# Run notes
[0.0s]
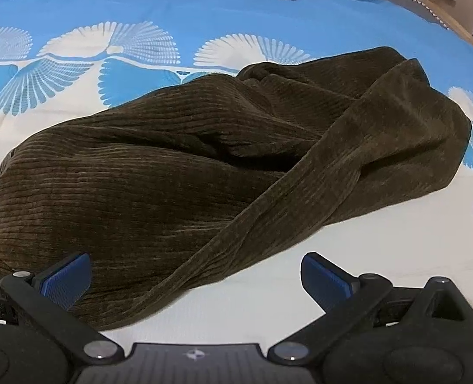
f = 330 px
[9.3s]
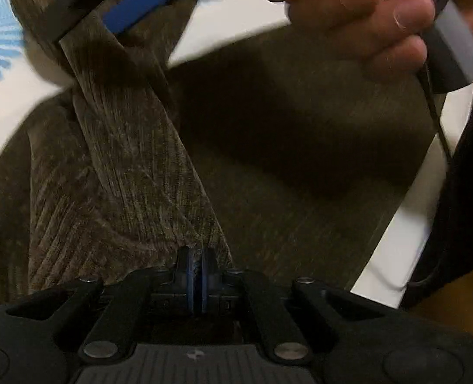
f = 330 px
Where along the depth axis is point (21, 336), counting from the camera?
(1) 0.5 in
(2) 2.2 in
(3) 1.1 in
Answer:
2
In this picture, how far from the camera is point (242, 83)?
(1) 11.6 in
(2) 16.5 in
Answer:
1
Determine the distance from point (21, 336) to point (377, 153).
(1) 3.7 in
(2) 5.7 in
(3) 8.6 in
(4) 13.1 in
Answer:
4
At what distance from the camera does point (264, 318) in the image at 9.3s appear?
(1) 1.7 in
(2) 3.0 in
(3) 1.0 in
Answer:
2
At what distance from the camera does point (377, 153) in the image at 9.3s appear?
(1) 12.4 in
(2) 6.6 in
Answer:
1
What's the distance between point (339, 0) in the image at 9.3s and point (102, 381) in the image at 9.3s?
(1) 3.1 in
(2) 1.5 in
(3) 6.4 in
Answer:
3
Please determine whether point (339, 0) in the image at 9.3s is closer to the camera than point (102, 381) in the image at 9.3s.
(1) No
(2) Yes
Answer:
1
